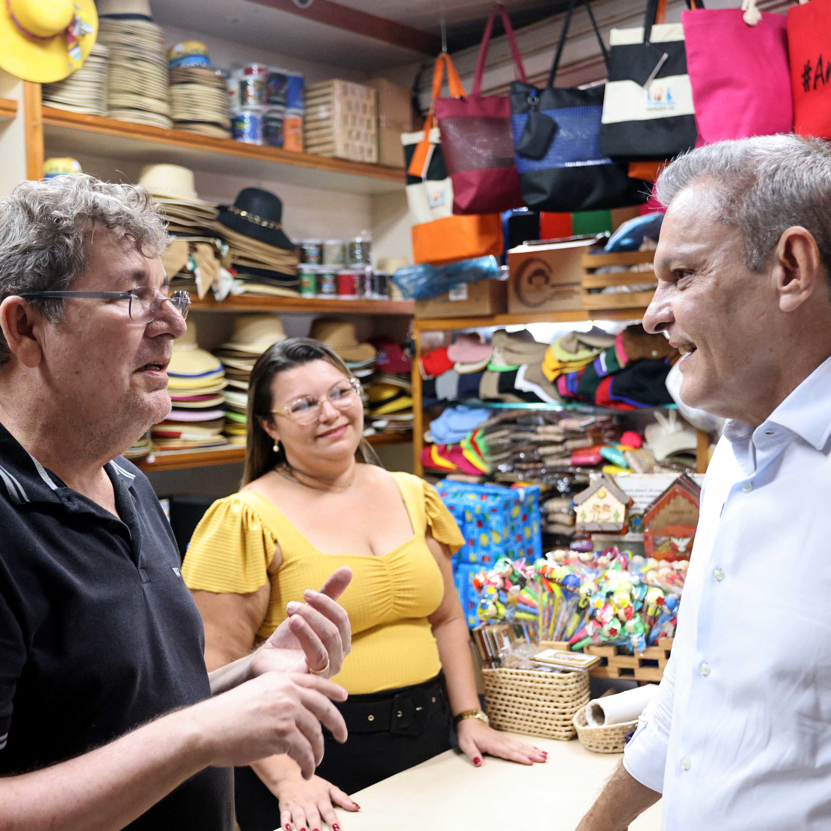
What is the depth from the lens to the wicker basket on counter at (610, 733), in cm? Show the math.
Opposite edges: (572, 720), (626, 740)
True span across the view ≈ 12.5 cm
Span in the image = sqrt((626 - 572)^2 + (740 - 720)^2) = 58 px
Focal length ≈ 960 px
Depth = focal length * true span / span in the image = 960 * 12.5 / 58 = 206.9 cm
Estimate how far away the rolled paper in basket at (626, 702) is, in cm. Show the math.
Opposite edges: (585, 715), (654, 696)
True span across the view ≈ 15.1 cm
Span in the image = sqrt((654 - 585)^2 + (715 - 696)^2) = 72 px
Depth = focal length * true span / span in the image = 960 * 15.1 / 72 = 201.3 cm
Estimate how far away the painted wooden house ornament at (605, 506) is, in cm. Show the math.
Opposite edges: (572, 499), (631, 499)
True span across the view ≈ 20.8 cm
Span in the image = 631 - 572 = 59 px
Depth = focal length * true span / span in the image = 960 * 20.8 / 59 = 338.4 cm
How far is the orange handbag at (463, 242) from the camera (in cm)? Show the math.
Opposite edges: (412, 244), (502, 234)
True span across the view ≈ 33.6 cm
Span in the image = sqrt((502 - 412)^2 + (244 - 234)^2) = 91 px
Depth = focal length * true span / span in the image = 960 * 33.6 / 91 = 354.5 cm
